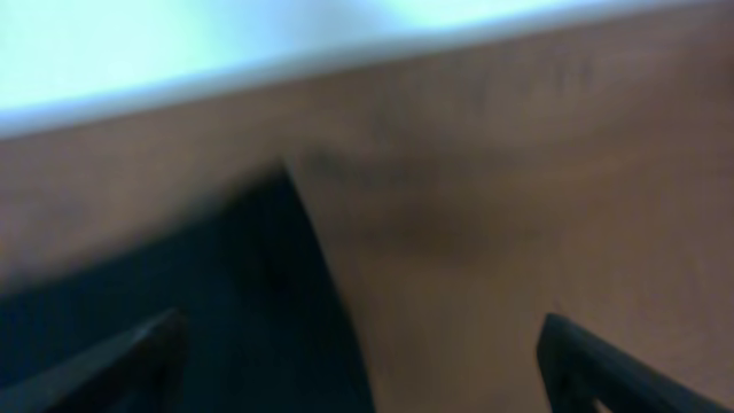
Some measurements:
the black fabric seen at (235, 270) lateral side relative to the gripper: Left
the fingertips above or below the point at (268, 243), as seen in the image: Below
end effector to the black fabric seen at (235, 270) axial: 94 millimeters
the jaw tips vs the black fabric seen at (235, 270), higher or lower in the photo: Lower
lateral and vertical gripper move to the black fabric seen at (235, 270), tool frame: Left by 69 millimeters, down by 43 millimeters
